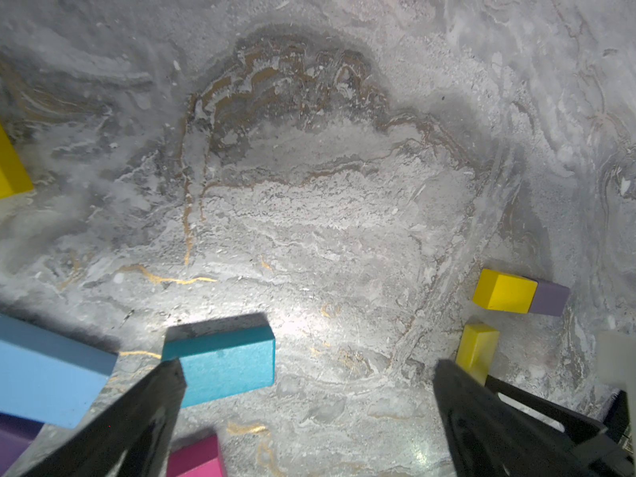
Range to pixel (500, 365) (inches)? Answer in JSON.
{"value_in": 11.3}
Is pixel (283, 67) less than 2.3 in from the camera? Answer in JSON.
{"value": false}
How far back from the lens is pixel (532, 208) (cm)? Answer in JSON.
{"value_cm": 25.1}
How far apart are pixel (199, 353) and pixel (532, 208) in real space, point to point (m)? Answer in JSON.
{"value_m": 0.293}
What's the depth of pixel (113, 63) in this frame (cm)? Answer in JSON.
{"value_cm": 10.9}
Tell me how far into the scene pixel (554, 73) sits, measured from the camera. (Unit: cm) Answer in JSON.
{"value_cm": 22.4}
